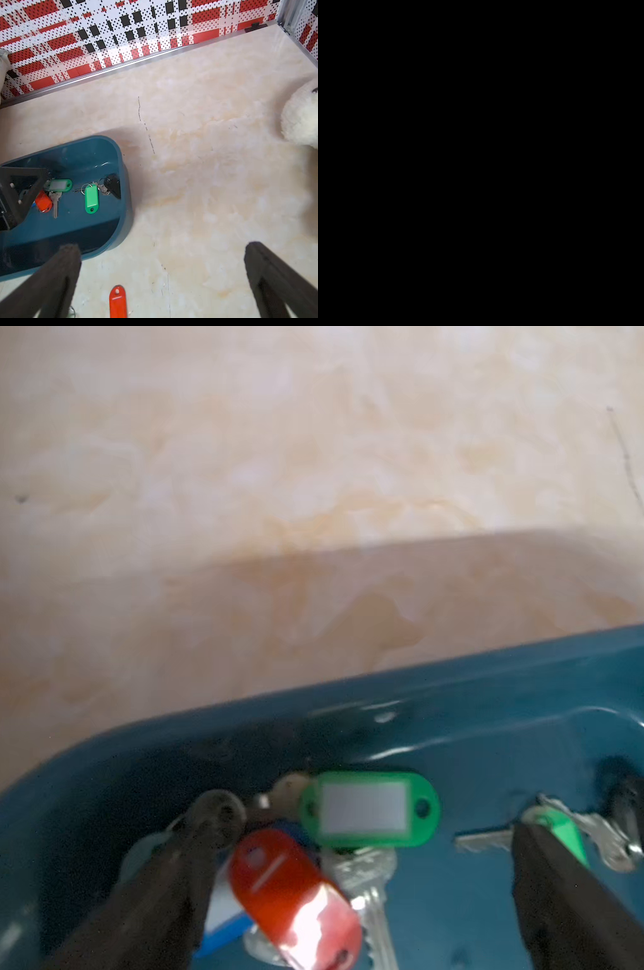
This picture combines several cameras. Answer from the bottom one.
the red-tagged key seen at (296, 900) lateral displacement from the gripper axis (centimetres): 2 to the left
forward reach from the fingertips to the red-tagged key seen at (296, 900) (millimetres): 16
